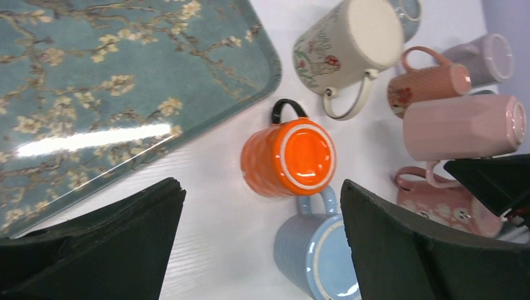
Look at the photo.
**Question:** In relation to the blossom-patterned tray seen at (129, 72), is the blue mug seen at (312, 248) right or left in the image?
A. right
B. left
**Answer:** A. right

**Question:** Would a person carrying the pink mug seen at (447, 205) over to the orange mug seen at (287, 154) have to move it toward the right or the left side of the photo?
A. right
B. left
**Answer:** B. left

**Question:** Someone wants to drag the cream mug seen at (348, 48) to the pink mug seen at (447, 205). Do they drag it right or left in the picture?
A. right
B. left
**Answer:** A. right

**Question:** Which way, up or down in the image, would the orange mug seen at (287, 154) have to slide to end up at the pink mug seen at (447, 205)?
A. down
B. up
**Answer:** A. down

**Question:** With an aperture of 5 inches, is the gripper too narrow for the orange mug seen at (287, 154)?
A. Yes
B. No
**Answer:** B. No

